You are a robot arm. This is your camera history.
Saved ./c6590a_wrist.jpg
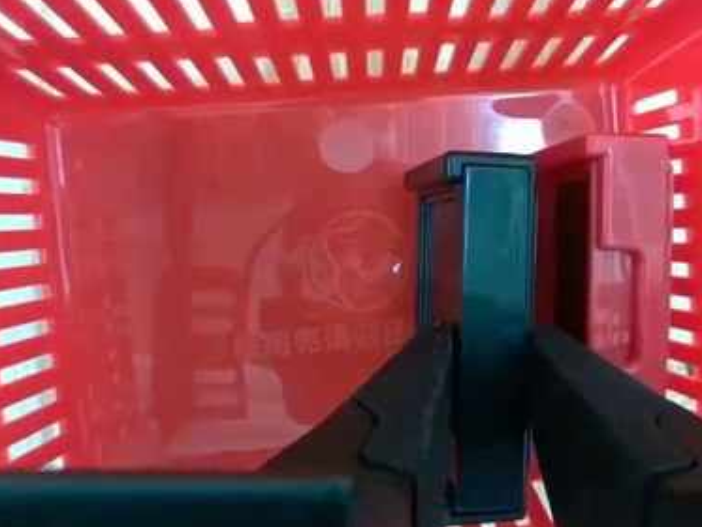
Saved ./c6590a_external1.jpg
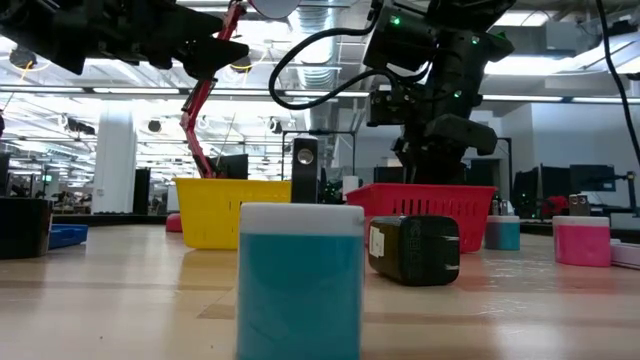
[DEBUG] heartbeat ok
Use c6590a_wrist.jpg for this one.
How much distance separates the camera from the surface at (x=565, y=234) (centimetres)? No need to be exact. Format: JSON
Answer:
{"result_cm": 11}
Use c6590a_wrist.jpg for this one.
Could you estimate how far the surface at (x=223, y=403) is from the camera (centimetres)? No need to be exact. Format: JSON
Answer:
{"result_cm": 14}
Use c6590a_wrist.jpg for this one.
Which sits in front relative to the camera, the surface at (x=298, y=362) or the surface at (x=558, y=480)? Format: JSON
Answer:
{"result": "surface at (x=558, y=480)"}
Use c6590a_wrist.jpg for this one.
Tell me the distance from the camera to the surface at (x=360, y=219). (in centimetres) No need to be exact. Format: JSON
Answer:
{"result_cm": 14}
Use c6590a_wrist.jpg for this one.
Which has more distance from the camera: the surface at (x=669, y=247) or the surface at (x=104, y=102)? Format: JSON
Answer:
{"result": "surface at (x=104, y=102)"}
